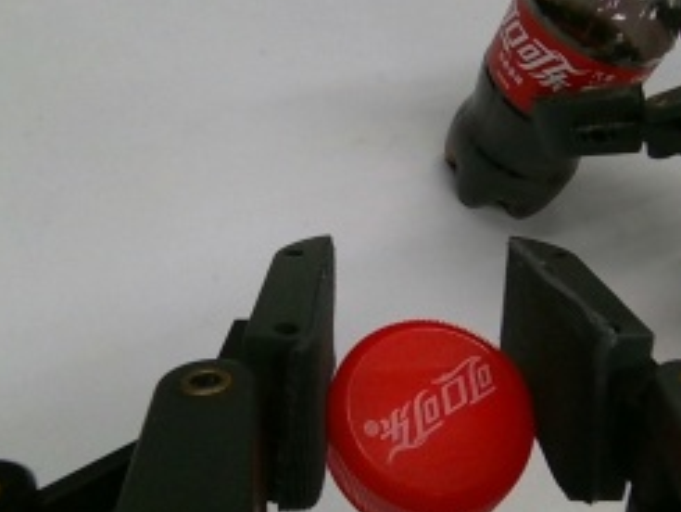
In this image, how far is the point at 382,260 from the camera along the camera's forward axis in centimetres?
26.4

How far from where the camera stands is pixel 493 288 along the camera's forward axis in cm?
26.9

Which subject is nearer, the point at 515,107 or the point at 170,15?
the point at 515,107

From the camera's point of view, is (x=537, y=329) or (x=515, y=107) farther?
(x=515, y=107)

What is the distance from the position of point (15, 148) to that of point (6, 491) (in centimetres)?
23.0

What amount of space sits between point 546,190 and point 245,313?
0.145m

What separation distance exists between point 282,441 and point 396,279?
183 mm

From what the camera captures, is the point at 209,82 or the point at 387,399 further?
the point at 209,82

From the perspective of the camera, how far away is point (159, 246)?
24.6 centimetres

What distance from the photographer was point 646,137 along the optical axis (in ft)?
0.675

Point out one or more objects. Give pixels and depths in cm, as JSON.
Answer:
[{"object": "red screw cap", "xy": [429, 421], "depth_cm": 8.7}, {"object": "bottle", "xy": [546, 82], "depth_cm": 22.7}]

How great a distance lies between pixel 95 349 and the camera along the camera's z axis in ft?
0.715

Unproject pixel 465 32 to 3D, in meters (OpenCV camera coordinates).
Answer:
(0.077, -0.136, 0.368)

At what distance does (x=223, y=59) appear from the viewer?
0.311 m

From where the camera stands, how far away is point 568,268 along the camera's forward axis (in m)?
0.093

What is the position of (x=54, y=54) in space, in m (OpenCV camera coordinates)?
(-0.132, -0.093, 0.290)

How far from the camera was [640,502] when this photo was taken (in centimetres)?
7.3

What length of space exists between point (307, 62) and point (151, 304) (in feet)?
0.526
